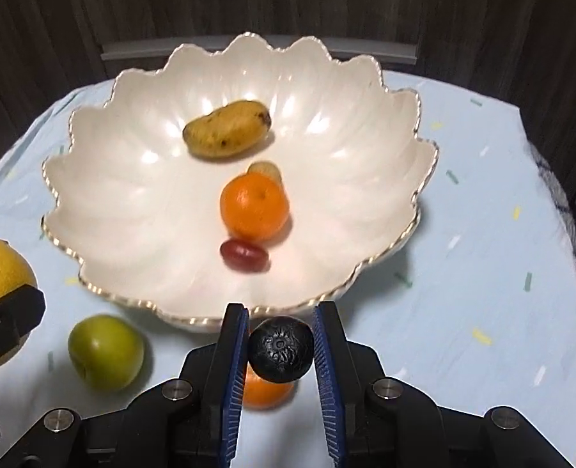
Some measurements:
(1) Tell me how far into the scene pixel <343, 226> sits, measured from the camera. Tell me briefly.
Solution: It's roughly 27.9 cm from the lens.
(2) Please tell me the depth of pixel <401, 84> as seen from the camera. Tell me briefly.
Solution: Depth: 39.3 cm.
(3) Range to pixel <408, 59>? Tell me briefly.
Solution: Maybe 57.2 cm.
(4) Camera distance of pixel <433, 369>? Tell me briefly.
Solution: The depth is 21.9 cm.
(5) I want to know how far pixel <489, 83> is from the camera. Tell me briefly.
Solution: 57.3 cm from the camera.
